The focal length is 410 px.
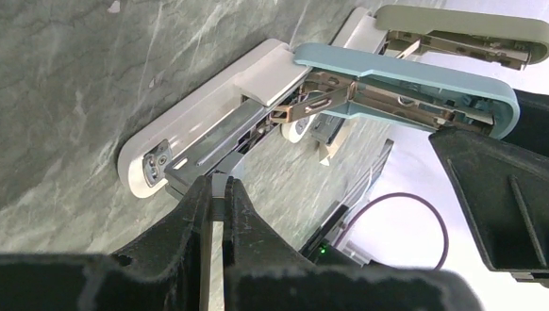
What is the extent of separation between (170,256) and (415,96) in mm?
147

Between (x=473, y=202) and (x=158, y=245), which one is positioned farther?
(x=473, y=202)

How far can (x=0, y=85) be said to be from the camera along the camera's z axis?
0.099m

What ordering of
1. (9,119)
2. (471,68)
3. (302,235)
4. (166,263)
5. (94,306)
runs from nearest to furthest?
(94,306), (166,263), (9,119), (302,235), (471,68)

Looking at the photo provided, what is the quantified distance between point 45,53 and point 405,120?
151 millimetres

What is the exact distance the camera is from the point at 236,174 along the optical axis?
16.5cm

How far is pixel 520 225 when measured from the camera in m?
0.195

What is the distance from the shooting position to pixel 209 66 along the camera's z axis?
17.3 centimetres

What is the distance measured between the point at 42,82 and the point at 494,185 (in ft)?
0.604

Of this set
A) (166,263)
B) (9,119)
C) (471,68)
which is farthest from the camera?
(471,68)

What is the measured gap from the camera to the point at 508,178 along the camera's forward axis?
0.185m

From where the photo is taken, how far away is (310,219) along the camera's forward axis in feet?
1.635

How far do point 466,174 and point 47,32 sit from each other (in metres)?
0.176

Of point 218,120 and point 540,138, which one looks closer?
point 218,120

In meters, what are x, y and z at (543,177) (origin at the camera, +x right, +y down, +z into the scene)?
(0.110, 0.009, 0.178)

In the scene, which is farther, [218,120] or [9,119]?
[218,120]

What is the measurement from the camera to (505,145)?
182 mm

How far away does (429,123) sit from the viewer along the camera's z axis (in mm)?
192

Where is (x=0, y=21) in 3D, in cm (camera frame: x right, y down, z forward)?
(-6.6, -3.2, 9.1)

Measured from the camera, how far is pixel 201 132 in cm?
16.5

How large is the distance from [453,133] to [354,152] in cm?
33.5

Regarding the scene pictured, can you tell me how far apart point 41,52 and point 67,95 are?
1.7 cm

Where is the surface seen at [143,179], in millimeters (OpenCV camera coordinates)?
(-51, 9, 155)
